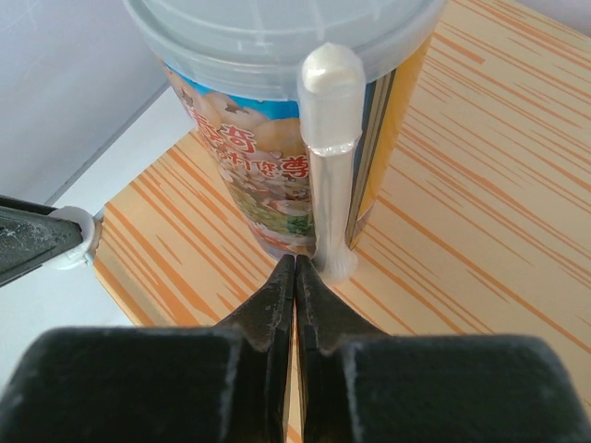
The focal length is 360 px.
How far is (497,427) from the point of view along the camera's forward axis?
2.9 centimetres

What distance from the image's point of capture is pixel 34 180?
633mm

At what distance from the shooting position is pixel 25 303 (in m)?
0.540

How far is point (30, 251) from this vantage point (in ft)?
0.613

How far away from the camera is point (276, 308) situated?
90 mm

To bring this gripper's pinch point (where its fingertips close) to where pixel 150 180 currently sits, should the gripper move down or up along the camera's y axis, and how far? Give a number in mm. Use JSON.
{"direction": "up", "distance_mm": 41}

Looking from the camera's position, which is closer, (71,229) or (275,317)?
(275,317)

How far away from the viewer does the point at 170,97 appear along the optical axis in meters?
0.672

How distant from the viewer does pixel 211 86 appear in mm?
72

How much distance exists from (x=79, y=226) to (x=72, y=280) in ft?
1.390

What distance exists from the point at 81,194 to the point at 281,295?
24.80 inches

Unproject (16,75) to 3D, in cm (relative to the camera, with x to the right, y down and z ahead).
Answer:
(-41.7, -21.6, 52.8)

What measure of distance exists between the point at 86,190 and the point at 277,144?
0.636 meters

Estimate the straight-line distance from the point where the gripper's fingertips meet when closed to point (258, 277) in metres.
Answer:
0.049

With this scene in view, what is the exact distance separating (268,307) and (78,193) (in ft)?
2.099

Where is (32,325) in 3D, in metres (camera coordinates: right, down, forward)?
(-0.391, 0.153, 0.525)

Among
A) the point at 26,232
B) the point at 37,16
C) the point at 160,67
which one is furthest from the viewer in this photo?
the point at 160,67

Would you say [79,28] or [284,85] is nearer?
[284,85]

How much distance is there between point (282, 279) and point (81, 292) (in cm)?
53.9

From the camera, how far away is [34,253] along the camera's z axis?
0.188m

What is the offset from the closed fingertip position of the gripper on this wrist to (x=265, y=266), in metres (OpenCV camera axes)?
(-0.016, 0.007, 0.044)

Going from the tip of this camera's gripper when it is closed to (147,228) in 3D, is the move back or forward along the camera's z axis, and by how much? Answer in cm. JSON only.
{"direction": "forward", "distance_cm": 5.6}

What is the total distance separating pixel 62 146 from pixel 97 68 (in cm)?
15.2

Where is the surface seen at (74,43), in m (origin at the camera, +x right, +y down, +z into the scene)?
(-0.358, -0.283, 0.570)

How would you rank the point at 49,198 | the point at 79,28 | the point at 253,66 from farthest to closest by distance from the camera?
the point at 49,198 > the point at 79,28 > the point at 253,66

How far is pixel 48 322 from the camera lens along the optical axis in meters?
0.523

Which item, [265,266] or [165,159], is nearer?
[265,266]
